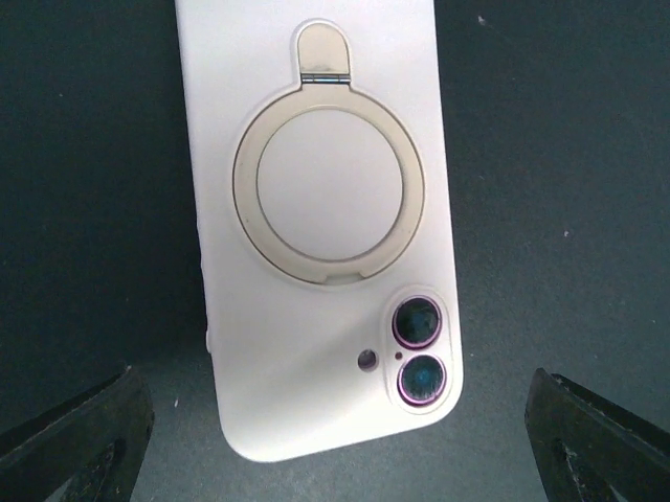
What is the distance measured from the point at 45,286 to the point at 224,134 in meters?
0.062

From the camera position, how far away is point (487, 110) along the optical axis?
14.3 cm

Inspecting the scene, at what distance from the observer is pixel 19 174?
0.105m

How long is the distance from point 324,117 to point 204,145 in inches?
1.34

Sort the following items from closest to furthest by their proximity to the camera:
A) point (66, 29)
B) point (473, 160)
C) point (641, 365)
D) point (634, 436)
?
1. point (634, 436)
2. point (66, 29)
3. point (473, 160)
4. point (641, 365)

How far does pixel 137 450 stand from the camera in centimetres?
8.6

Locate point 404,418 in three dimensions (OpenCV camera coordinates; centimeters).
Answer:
(2.0, 4.8, 12.0)

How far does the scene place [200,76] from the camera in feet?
0.350

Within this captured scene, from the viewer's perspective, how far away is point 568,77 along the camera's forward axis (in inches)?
5.98

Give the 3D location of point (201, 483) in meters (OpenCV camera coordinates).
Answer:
(-0.039, 0.067, 0.119)

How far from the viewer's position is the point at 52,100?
0.349 feet

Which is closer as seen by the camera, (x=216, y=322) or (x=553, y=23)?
(x=216, y=322)

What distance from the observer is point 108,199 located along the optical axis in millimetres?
110

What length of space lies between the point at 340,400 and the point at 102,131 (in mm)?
98

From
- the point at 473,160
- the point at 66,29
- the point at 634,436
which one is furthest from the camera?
the point at 473,160

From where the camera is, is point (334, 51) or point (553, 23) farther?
point (553, 23)

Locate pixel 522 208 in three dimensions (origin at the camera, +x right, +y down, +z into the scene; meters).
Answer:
(0.067, -0.016, 0.147)

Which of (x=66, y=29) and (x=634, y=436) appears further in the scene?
(x=66, y=29)

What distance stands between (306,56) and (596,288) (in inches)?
5.34

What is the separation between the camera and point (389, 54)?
0.121 metres

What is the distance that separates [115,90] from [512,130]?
127mm

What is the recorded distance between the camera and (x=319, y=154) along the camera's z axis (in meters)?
0.117

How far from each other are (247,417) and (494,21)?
152 mm
